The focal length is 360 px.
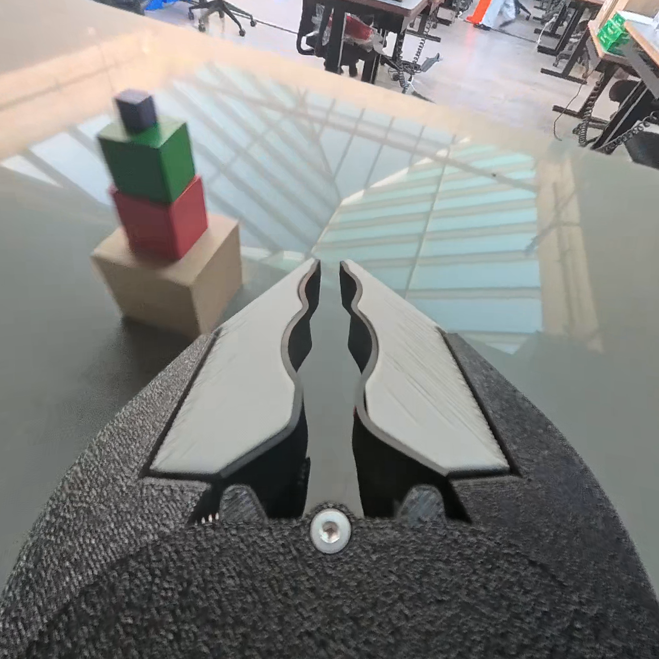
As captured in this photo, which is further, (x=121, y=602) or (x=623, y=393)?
(x=623, y=393)

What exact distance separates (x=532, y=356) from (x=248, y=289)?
0.614 ft

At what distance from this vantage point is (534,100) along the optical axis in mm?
3439

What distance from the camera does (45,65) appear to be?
0.366 metres

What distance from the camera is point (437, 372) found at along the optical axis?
0.084 m

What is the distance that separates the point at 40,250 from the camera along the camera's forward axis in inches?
8.90

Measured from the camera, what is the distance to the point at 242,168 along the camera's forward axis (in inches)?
12.04

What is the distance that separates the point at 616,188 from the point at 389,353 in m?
0.446

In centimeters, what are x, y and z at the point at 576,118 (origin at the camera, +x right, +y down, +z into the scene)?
(239.9, -205.7, 327.3)

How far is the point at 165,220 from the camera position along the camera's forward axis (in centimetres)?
15.2

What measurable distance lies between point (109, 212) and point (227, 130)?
15.3 centimetres

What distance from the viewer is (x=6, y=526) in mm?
148

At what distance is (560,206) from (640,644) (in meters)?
0.383

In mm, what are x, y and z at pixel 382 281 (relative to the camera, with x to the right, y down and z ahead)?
(38, -35, 251)

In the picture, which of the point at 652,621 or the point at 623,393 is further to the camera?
the point at 623,393

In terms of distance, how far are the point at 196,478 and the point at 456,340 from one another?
0.067 m

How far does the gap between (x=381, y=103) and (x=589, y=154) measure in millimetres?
265

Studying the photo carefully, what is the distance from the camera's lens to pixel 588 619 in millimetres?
46

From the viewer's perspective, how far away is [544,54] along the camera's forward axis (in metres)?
4.421

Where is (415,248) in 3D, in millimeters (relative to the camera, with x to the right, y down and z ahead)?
(68, -65, 275)
